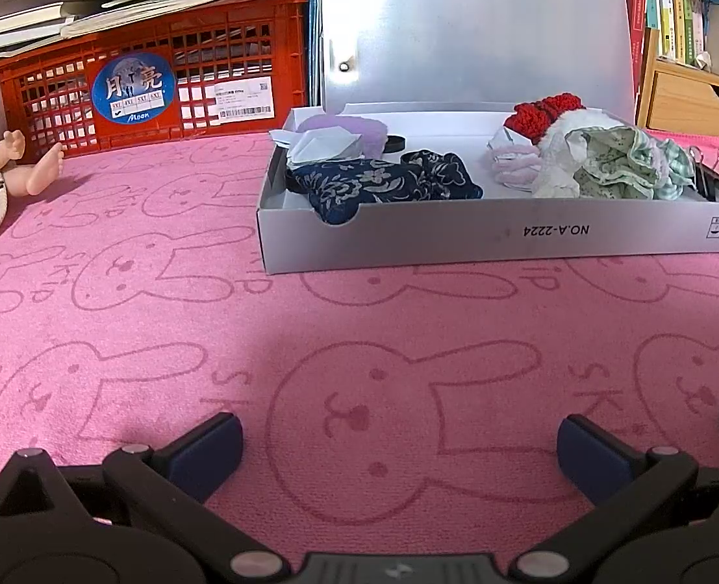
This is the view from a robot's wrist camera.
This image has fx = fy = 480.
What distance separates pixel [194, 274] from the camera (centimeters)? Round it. Roughly 24 cm from the viewpoint.
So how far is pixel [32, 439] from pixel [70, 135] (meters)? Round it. Straight line: 0.44 m.
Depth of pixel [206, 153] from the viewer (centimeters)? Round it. Pixel [206, 153] sits about 42 cm away.
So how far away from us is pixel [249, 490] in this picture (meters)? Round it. That's 0.14 m.
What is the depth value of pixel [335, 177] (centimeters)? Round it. Close to 25 cm.
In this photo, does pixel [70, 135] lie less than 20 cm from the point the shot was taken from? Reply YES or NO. NO
